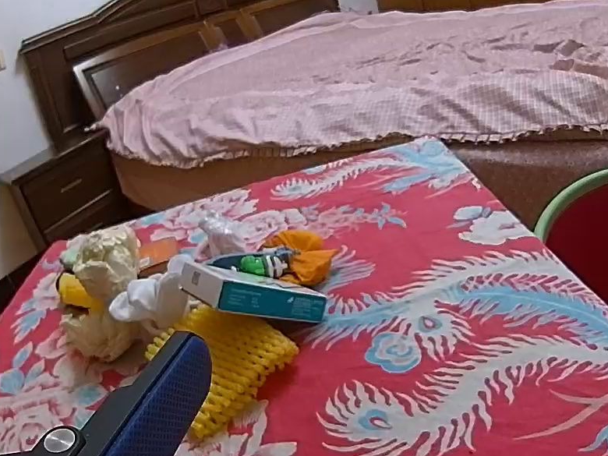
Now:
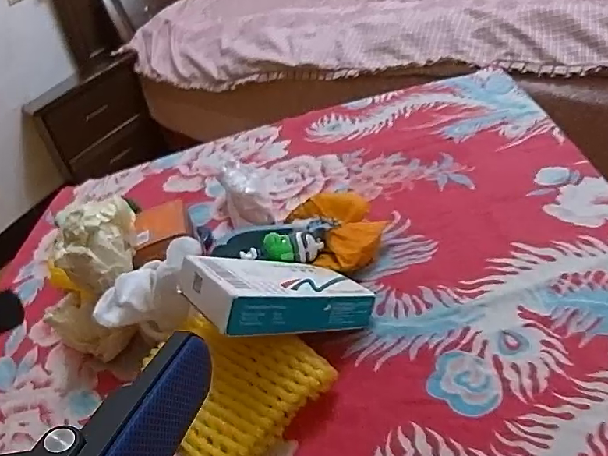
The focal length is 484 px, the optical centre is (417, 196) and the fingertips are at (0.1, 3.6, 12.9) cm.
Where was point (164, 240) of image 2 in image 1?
[163, 262]
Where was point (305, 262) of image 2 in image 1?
[274, 277]
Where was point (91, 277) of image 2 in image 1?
[106, 286]
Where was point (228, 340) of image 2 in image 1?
[217, 317]
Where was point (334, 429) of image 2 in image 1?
[296, 389]
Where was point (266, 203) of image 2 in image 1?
[241, 244]
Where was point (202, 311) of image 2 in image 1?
[199, 297]
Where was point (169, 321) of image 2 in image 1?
[168, 320]
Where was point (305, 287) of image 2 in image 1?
[275, 285]
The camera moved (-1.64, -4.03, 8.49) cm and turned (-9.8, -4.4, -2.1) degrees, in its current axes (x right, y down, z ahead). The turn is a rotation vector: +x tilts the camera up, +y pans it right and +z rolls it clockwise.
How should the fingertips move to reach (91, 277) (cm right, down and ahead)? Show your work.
Same point in image 1: (106, 286)
Lens distortion: large, but it mostly cancels out here
With the camera's turn undone = (106, 286) rotated by (9.8, 4.4, 2.1) degrees = (159, 190)
Parallax in y = 190 - 277 = -87 px
Pixels from centre = 190 - 196 = -6 px
Depth = (focal length * move down - pixels from centre * move ahead) / parallax = (484 * (-4.03) - (-6) * 8.49) / (-87) = (-1950.52 - (-50.94)) / (-87) = -1899.58 / (-87) = 21.8 cm
Right of the camera ≈ -17.9 cm
Down from the camera ≈ 4.4 cm
From the fingertips = (right, down, depth) - fingertips = (-17.9, 4.4, 21.8) - (0.1, 3.6, 12.9) = (-18.0, 0.8, 8.9) cm
Between the fingers? no
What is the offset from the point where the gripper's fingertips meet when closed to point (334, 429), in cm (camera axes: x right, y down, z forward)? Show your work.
Same point in image 1: (296, 389)
Lens distortion: large, but it mostly cancels out here
With the camera's turn undone = (296, 389) rotated by (9.8, 4.4, 2.1) degrees = (335, 293)
Parallax in y = 293 - 429 = -136 px
Pixels from centre = 293 - 196 = 97 px
Depth = (focal length * move down - pixels from centre * move ahead) / parallax = (484 * (-4.03) - 97 * 8.49) / (-136) = (-1950.52 - 823.53) / (-136) = -2774.05 / (-136) = 20.4 cm
Right of the camera ≈ -3.9 cm
Down from the camera ≈ 10.8 cm
From the fingertips = (right, down, depth) - fingertips = (-3.9, 10.8, 20.4) - (0.1, 3.6, 12.9) = (-4.0, 7.2, 7.5) cm
Between the fingers? no
